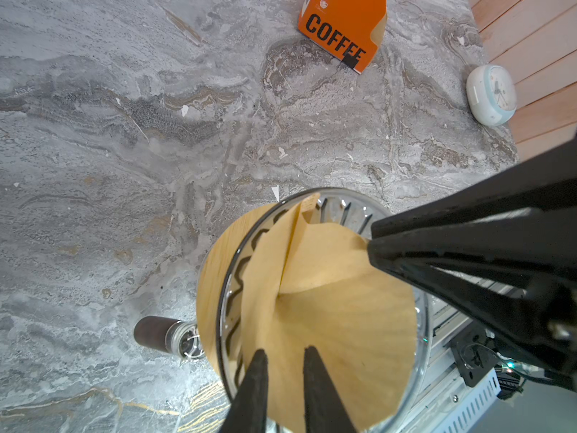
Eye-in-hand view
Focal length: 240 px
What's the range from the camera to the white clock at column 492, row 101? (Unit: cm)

Around 43.1 centimetres

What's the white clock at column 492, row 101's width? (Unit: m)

Around 0.090 metres

